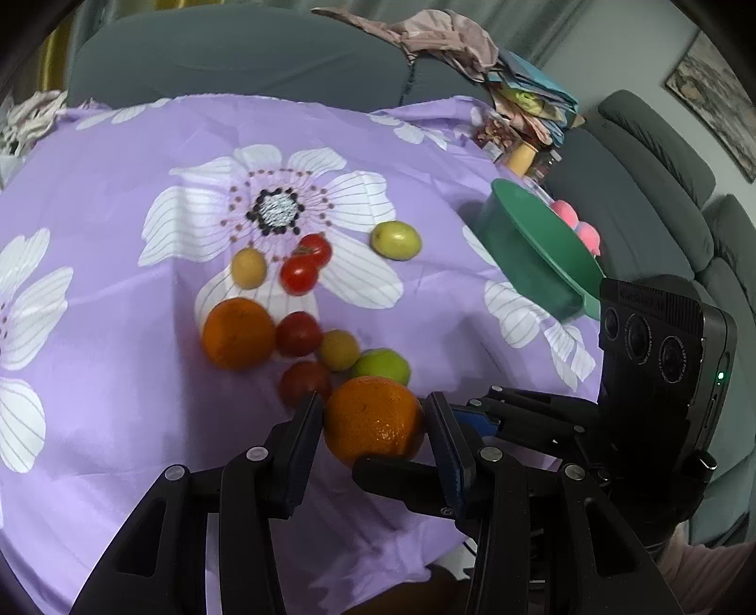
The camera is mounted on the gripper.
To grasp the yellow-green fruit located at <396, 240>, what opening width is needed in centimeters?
4.6
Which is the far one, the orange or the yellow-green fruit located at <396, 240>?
yellow-green fruit
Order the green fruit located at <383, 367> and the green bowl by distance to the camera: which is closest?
green fruit
